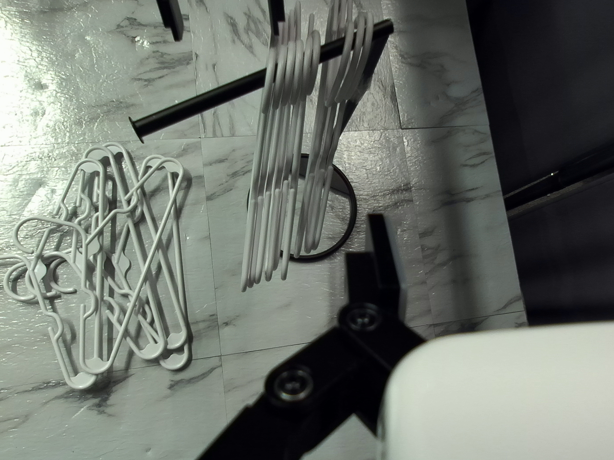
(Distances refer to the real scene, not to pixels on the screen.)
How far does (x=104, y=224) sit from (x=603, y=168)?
709mm

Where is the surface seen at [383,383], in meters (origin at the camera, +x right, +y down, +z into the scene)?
(0.016, 0.032, 0.093)

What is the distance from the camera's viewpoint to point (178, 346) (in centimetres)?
58.6

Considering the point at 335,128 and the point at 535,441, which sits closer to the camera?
the point at 535,441

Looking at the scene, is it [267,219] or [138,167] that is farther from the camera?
[138,167]

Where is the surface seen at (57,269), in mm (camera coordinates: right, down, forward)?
(-315, 50, 587)

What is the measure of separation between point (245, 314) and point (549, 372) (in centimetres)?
57.2

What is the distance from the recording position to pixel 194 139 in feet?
2.150

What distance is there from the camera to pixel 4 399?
0.551 meters

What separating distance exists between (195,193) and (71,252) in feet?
0.566

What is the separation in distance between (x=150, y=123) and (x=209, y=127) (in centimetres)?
36.7

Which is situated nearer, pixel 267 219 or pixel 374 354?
pixel 374 354

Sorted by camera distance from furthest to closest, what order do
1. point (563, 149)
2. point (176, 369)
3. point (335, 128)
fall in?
point (563, 149), point (176, 369), point (335, 128)

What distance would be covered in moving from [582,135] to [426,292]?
1.178 ft

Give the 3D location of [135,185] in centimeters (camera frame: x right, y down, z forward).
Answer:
(-22.9, -6.0, 61.7)

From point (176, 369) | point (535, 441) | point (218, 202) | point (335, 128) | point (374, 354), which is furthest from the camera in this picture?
point (218, 202)

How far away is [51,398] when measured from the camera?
55.9 centimetres

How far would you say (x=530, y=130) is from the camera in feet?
2.673

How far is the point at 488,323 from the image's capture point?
0.676 m

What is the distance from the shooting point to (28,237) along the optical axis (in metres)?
0.589

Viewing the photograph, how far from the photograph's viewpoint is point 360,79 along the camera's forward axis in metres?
0.371

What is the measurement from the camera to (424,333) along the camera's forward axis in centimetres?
65.7

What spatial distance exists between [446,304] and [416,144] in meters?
0.255
